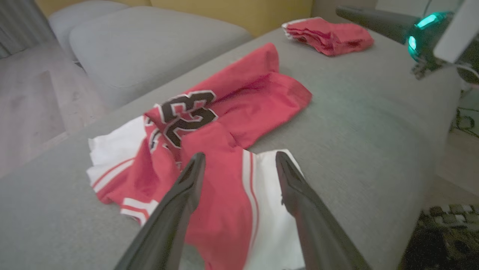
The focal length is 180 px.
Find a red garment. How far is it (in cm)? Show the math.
Location: (336, 38)
Opposite edges: (283, 29), (371, 45)
Size in the image = sqrt((371 - 283)^2 + (45 - 29)^2) = 89 px
Real size: about 21.1 cm
Distance = focal length * real size / size in the image = 180 * 21.1 / 89 = 42.7 cm
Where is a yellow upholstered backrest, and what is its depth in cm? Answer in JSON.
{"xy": [258, 15], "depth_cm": 70.4}
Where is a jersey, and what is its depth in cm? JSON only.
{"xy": [180, 126], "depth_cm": 26.1}
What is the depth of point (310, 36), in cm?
41.8
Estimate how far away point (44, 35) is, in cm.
222.4
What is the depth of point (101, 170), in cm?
22.6
